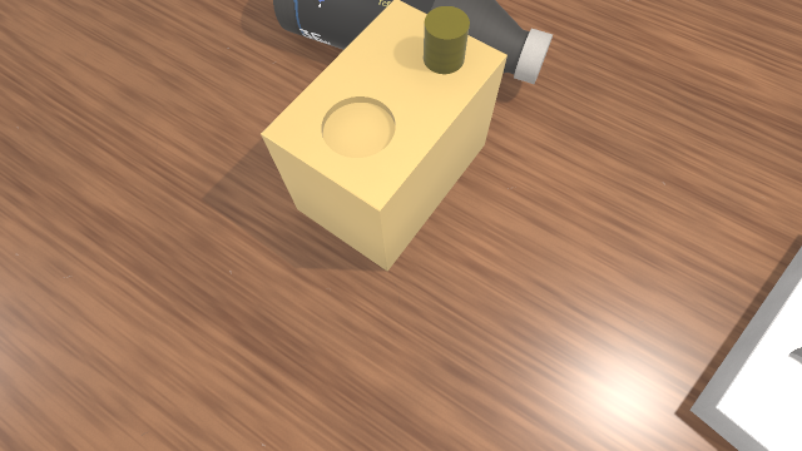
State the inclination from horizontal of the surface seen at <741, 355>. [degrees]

about 90°

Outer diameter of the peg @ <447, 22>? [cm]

about 2 centimeters

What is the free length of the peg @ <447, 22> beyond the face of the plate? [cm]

about 2 centimeters

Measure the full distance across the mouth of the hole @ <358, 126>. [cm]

about 3 centimeters

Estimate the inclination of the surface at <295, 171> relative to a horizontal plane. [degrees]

about 90°

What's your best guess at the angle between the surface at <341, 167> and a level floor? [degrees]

about 0°

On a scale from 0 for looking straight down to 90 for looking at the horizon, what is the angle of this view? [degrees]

about 24°

